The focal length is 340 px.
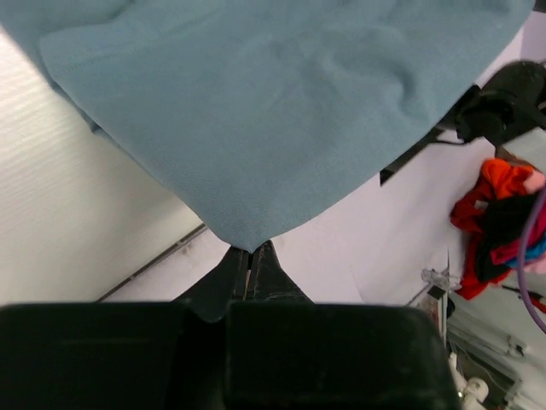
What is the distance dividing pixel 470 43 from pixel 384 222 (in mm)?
382

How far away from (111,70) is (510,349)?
9.453ft

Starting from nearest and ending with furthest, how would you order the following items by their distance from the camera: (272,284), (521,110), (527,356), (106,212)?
(272,284)
(106,212)
(521,110)
(527,356)

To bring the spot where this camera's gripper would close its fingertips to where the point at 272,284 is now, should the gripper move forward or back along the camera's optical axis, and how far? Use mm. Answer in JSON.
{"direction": "back", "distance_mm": 58}

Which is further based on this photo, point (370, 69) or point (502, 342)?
point (502, 342)

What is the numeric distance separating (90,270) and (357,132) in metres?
0.246

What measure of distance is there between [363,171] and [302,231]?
0.871ft

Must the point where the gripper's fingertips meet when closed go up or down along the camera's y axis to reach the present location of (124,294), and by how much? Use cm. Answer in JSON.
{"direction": "down", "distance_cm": 6.3}

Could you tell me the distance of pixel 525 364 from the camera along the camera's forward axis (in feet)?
7.373

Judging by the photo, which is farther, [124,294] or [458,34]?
[124,294]

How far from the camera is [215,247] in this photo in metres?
0.351

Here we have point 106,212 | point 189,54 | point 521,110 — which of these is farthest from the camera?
point 521,110

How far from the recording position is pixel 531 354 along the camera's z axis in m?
2.172

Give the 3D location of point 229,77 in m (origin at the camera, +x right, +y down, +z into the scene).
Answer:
(-0.024, -0.082, 0.210)

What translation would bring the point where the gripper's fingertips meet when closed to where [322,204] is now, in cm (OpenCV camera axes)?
(3.1, -1.8, 0.8)

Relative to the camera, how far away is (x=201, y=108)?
0.193 metres

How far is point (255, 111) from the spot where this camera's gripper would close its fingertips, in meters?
0.081

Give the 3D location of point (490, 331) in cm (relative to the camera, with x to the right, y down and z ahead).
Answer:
(155.0, 85.5, 229.5)

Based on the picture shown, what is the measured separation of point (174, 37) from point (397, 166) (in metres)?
0.388

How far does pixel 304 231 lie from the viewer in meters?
0.431

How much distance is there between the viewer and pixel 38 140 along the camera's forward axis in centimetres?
23.1

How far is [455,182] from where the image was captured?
658 millimetres

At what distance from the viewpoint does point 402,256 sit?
634 mm

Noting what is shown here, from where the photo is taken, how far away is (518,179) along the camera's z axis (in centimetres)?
65.8

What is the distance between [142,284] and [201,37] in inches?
8.67

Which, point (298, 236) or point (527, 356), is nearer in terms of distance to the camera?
point (298, 236)

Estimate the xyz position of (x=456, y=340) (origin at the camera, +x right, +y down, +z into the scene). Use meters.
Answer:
(1.463, 1.014, 2.547)
